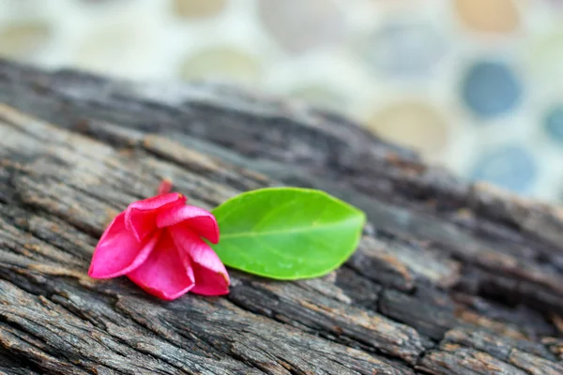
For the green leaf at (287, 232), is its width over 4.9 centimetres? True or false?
false

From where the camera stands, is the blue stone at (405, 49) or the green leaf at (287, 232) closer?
the green leaf

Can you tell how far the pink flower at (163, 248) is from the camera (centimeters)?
24.4 centimetres

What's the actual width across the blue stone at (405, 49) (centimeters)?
4.2 centimetres

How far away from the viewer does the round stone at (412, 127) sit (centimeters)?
59.0 centimetres

